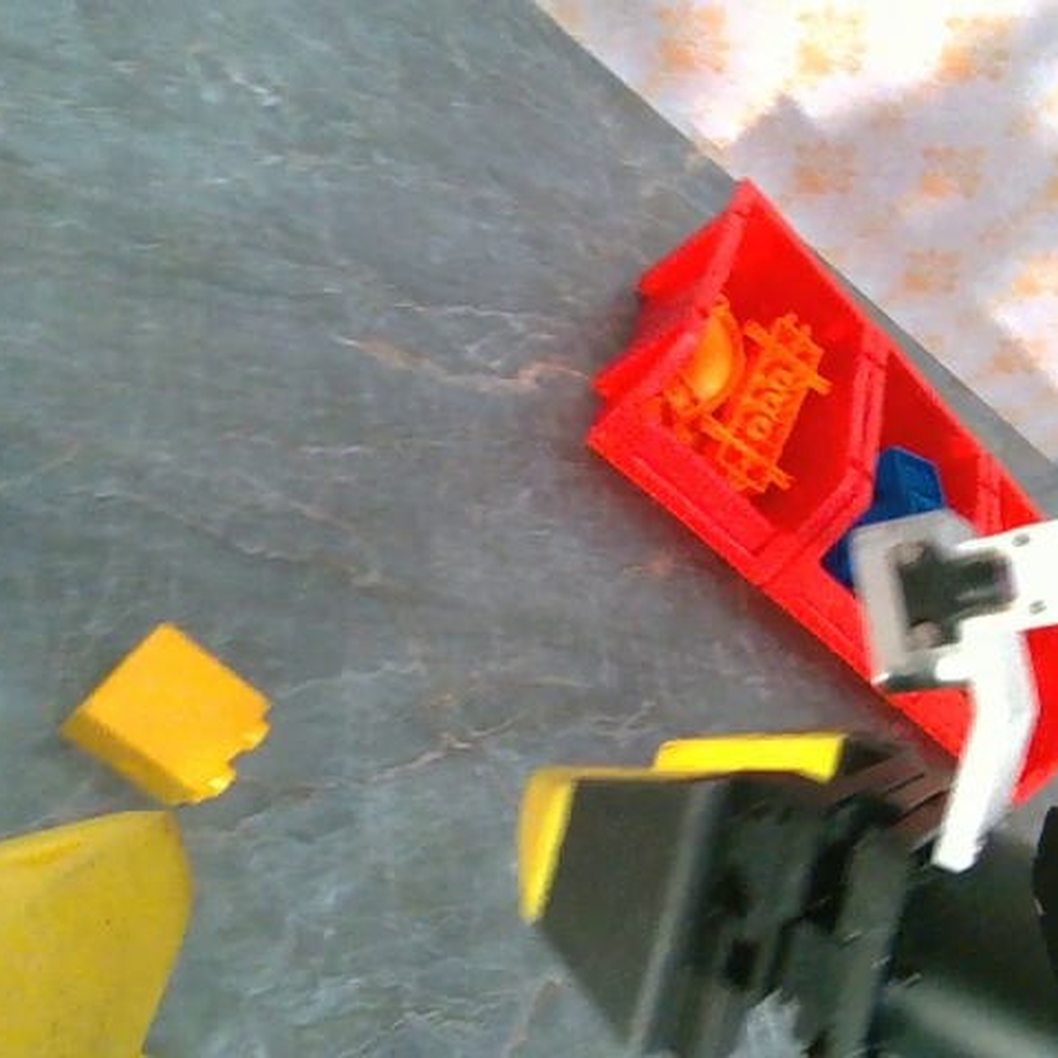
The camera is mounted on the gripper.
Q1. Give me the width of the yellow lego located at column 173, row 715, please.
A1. 41 mm

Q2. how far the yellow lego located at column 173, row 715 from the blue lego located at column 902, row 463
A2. 433 mm

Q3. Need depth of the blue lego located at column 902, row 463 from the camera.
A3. 530 mm

